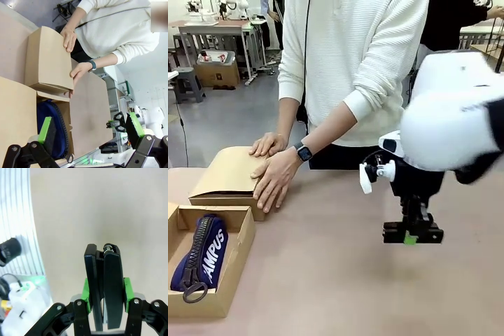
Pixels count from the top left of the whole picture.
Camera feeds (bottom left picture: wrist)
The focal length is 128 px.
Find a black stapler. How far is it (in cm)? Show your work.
Pixel: (108, 276)
Edge pixels: (89, 288), (124, 283)
Apparent size = sqrt((124 - 89)**2 + (288 - 283)**2) = 35 px
Physical size ~ 3.3 cm
Depth = focal length * physical size / apparent size = 128 * 3.3 / 35 = 12.1 cm
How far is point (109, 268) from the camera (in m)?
0.114
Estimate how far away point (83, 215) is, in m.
0.240
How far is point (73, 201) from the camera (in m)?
0.230
